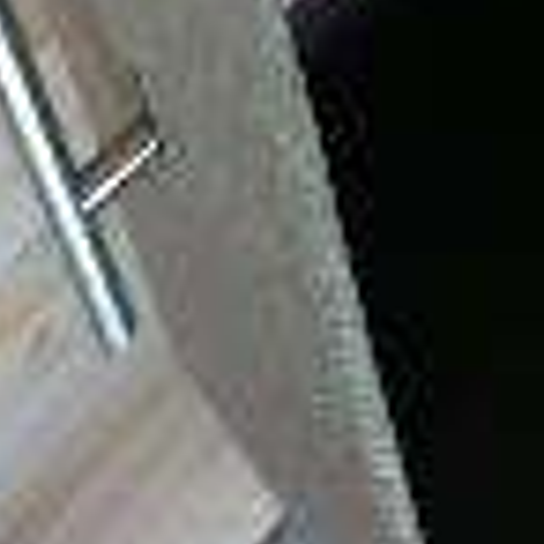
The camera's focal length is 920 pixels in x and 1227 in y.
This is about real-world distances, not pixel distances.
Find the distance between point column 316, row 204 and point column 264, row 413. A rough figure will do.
112mm
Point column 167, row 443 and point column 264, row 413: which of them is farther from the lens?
Point column 167, row 443
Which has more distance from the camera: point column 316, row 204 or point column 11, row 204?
Point column 11, row 204
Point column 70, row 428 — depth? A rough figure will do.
630mm
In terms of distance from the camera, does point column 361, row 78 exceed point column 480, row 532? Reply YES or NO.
YES
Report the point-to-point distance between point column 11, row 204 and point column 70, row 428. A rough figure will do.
132mm
